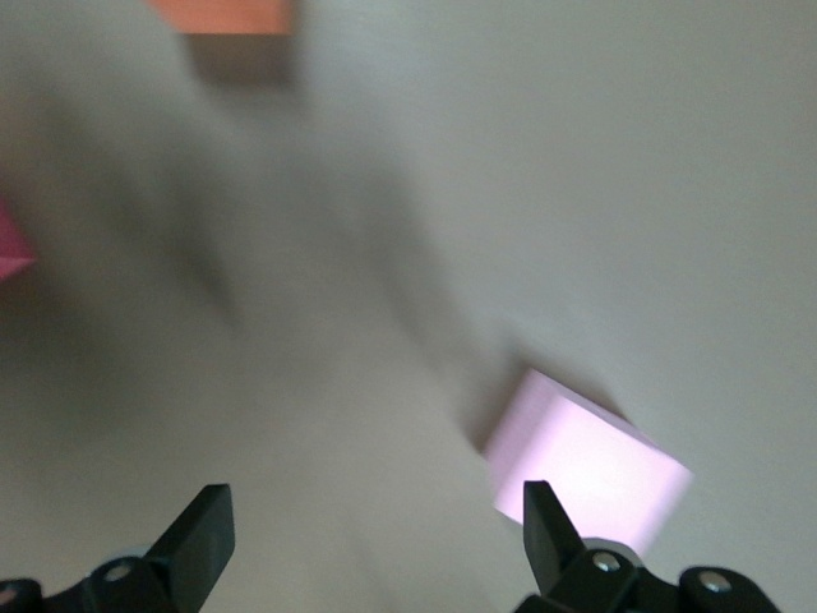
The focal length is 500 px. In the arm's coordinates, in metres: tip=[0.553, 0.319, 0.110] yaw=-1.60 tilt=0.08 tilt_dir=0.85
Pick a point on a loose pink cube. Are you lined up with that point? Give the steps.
Loose pink cube: at (587, 465)
Going straight down, the gripper lands at: (402, 402)
Error right in the picture ≈ 0.084 m
Error up in the picture ≈ -0.014 m
Picture right, in the arm's axes = (cos(yaw), sin(yaw)) = (cos(-1.60), sin(-1.60)) = (-0.029, -1.000)
Picture up, in the arm's axes = (-sin(yaw), cos(yaw)) = (1.000, -0.029)
Move = error right × picture right + error up × picture up = 0.084 × (-0.029, -1.000) + (-0.014) × (1.000, -0.029) = (-0.016, -0.084) m
New position = tip + move = (0.553, 0.319) + (-0.016, -0.084) = (0.537, 0.235) m
Length of the move = √((-0.016)² + (-0.084)²) = 0.086 m
Lined up (within 0.02 m)? 0.086 ≥ 0.02, so no
